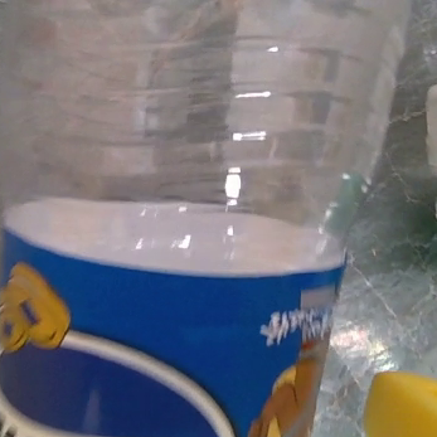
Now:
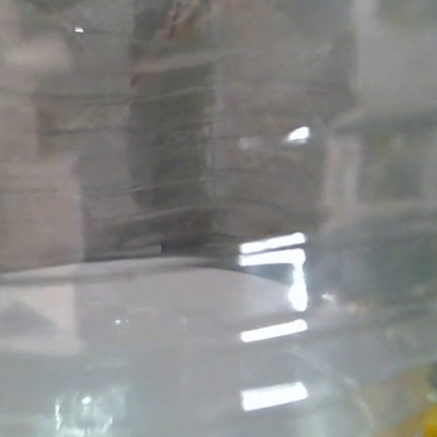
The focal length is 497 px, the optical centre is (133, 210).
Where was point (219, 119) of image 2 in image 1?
[217, 93]
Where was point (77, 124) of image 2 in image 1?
[120, 94]
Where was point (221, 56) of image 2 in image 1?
[218, 49]
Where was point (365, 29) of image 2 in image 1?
[316, 33]
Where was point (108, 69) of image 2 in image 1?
[142, 58]
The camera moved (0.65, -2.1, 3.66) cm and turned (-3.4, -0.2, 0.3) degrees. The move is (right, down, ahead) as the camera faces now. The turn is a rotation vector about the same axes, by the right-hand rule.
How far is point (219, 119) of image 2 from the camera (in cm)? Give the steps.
In image 1: (217, 93)
Lens distortion: small
Without the rotation = (217, 93) rotated by (3.4, 0.2, -0.3) degrees = (219, 61)
Parallax in y = 61 − 119 = -58 px
Pixels from centre = 61 − 210 = -149 px
Depth = (focal length × move down − pixels from centre × move ahead) ÷ parallax = (497 × (-2.1) − (-149) × 3.66) ÷ (-58) = (-1043.7 − (-545.34)) ÷ (-58) = -498.36 ÷ (-58) = 8.6 cm
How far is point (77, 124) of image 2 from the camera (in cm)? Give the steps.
In image 1: (120, 94)
Lens distortion: small
Without the rotation = (120, 94) rotated by (3.4, 0.2, -0.3) degrees = (121, 63)
Parallax in y = 63 − 124 = -61 px
Pixels from centre = 63 − 210 = -147 px
Depth = (focal length × move down − pixels from centre × move ahead) ÷ parallax = (497 × (-2.1) − (-147) × 3.66) ÷ (-61) = (-1043.7 − (-538.02)) ÷ (-61) = -505.68 ÷ (-61) = 8.3 cm
